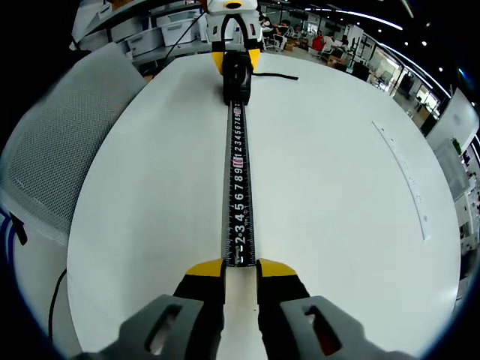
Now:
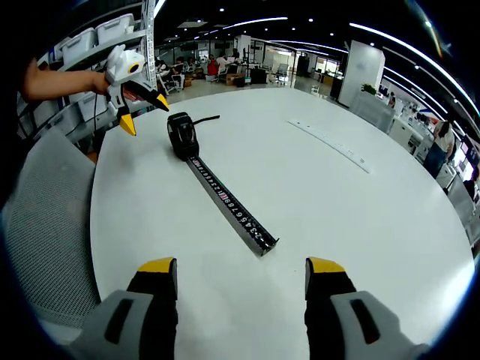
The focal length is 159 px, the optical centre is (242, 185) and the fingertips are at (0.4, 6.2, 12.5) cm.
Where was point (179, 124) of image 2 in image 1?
[232, 60]
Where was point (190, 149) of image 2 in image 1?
[238, 94]
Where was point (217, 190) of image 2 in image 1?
[236, 151]
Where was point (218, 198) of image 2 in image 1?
[229, 161]
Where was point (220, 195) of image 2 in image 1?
[235, 159]
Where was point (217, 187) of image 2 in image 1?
[239, 147]
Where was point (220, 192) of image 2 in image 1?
[238, 155]
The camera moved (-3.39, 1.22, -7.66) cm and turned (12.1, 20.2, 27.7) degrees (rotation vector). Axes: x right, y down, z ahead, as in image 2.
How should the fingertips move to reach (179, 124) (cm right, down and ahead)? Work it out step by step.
Match in image 1: (232, 60)
Lens distortion: too large to triangulate
Estimated depth ≈ 26.3 cm
Right of the camera ≈ -11.7 cm
Down from the camera ≈ -11.4 cm
From the fingertips = (right, down, depth) - fingertips = (-11.7, -11.4, 26.3) - (0.4, 6.2, 12.5) = (-12.1, -17.6, 13.8) cm
Between the fingers? no
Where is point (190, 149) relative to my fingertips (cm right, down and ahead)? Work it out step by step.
Match in image 1: (238, 94)
Lens distortion: noticeable, but triangulation still works here
Without the rotation = (238, 94) rotated by (-12.1, -20.2, -27.7) degrees = (147, 152)
Disparity in x = 147 - 190 = -43 px
Pixels from centre = 147 - 242 = -95 px
Depth = (focal length × move right - pixels from centre × move ahead) / disparity = (159 × (-3.39) - (-95) × (-7.66)) / (-43) = (-539.01 - 727.7) / (-43) = -1266.71 / (-43) = 29.5 cm
Right of the camera ≈ -10.4 cm
Down from the camera ≈ -7.1 cm
From the fingertips = (right, down, depth) - fingertips = (-10.4, -7.1, 29.5) - (0.4, 6.2, 12.5) = (-10.8, -13.3, 17.0) cm
Between the fingers? no
